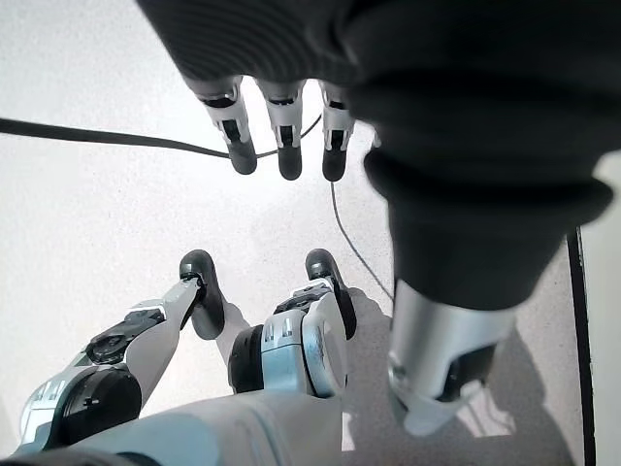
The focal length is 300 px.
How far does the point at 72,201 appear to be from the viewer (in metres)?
0.698

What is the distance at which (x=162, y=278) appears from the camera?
26.80 inches

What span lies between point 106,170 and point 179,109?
219 millimetres

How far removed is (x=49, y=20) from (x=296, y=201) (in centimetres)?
68.5

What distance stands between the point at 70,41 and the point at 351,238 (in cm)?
75.1

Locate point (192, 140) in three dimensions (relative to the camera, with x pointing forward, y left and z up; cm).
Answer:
(63.9, 23.7, 24.5)

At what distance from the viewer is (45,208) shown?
71.1 centimetres

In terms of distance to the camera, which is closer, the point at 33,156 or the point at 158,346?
the point at 158,346

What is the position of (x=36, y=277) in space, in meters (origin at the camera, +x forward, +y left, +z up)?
(0.736, 0.650, -0.052)

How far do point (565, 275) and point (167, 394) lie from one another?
2.882ft

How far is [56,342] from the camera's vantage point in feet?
2.452

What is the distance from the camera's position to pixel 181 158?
2.121ft

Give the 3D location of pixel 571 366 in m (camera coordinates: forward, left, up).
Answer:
(0.563, -0.498, -0.207)

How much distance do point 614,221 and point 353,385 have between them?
22.15 inches

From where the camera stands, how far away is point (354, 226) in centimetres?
60.0

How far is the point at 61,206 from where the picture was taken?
0.704 meters

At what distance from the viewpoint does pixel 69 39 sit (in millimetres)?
666

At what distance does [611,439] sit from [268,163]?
0.838m

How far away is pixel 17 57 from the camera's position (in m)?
0.687

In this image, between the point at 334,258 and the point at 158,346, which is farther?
the point at 334,258
